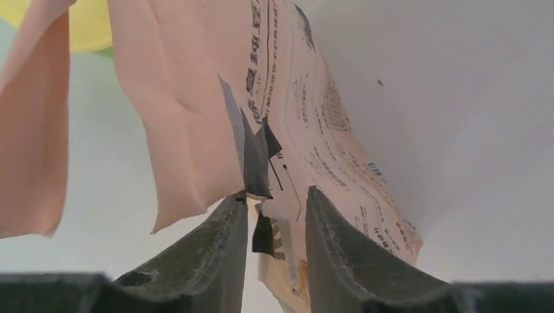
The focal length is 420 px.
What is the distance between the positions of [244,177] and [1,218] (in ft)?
0.27

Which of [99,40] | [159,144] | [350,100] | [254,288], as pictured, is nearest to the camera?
[159,144]

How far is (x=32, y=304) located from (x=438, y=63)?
0.40m

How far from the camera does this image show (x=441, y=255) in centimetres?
33.9

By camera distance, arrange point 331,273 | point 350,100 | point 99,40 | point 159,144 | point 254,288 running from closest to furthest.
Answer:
point 331,273, point 159,144, point 99,40, point 254,288, point 350,100

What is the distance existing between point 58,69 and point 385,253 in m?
0.08

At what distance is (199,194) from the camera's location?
0.12 meters

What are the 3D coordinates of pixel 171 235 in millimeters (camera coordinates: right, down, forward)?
(-90, 67, 362)

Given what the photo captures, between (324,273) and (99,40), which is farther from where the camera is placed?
(99,40)

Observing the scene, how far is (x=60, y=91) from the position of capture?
92mm

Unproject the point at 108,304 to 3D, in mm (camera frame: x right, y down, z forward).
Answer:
(-14, 12, 35)

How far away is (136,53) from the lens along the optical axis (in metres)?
0.12

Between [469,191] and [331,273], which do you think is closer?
[331,273]

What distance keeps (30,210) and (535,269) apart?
14.27 inches

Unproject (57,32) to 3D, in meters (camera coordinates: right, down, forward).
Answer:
(-0.048, -0.027, 0.092)

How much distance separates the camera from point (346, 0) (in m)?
0.40

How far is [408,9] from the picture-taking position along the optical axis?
0.39 meters

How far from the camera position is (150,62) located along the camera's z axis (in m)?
0.12

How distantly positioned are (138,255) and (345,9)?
293 millimetres

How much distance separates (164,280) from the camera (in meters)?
0.07

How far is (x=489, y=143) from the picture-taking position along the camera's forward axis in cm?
35.7

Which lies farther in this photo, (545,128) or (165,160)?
(545,128)

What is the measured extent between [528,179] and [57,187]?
36.4 centimetres
